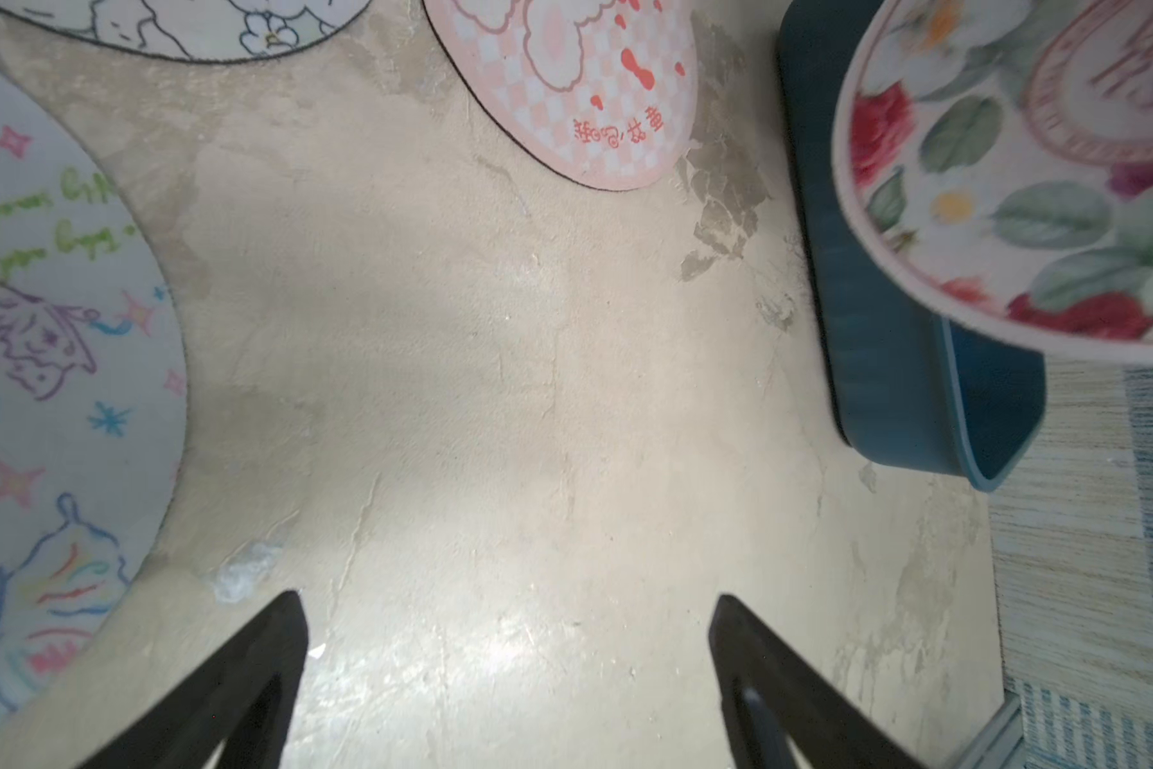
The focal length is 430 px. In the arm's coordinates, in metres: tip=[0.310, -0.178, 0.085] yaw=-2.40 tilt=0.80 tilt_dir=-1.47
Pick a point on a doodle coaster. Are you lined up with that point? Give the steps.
Doodle coaster: pixel (23, 366)
Going straight down, the gripper lands at: (420, 551)
Gap right in the image: about -0.102 m
Gap up in the image: about 0.053 m
Image right, in the arm's axes = (cos(yaw), sin(yaw)) = (cos(-2.40), sin(-2.40)) = (-0.737, -0.675)
Image up, in the arm's axes = (-sin(yaw), cos(yaw)) = (0.675, -0.737)
Move = gap right * image right + gap up * image up = -0.102 * (-0.737, -0.675) + 0.053 * (0.675, -0.737) = (0.111, 0.030) m
New position = tip + move = (0.310, -0.178) + (0.111, 0.030) = (0.421, -0.148) m
Length of the move = sqrt(0.111^2 + 0.030^2) = 0.115 m
Lined up (within 0.02 m)? 0.115 >= 0.02, so no
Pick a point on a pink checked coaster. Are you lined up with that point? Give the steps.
Pink checked coaster: pixel (563, 87)
Going straight down, the gripper lands at: (420, 551)
Gap right in the image: about 0.056 m
Gap up in the image: about 0.187 m
Image right, in the arm's axes = (cos(yaw), sin(yaw)) = (cos(-2.40), sin(-2.40)) = (-0.737, -0.675)
Image up, in the arm's axes = (-sin(yaw), cos(yaw)) = (0.675, -0.737)
Move = gap right * image right + gap up * image up = 0.056 * (-0.737, -0.675) + 0.187 * (0.675, -0.737) = (0.085, -0.176) m
New position = tip + move = (0.310, -0.178) + (0.085, -0.176) = (0.395, -0.354) m
Length of the move = sqrt(0.085^2 + (-0.176)^2) = 0.195 m
Lined up (within 0.02 m)? 0.195 >= 0.02, so no
